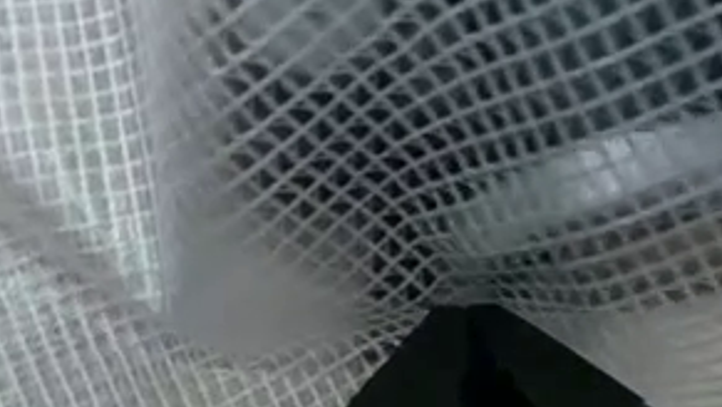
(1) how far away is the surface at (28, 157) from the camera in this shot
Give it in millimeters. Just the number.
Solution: 118
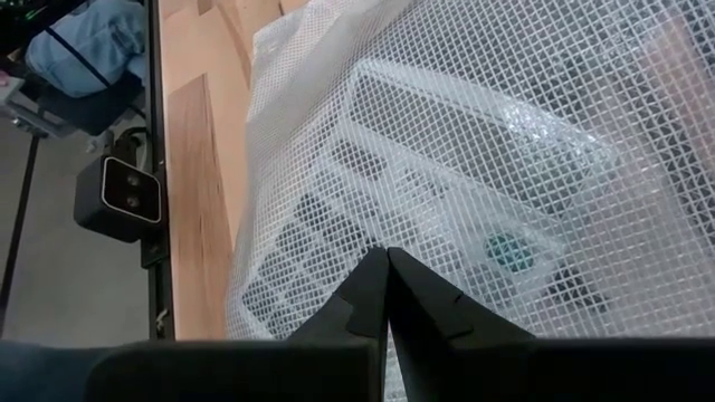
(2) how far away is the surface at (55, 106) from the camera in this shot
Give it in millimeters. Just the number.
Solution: 1301
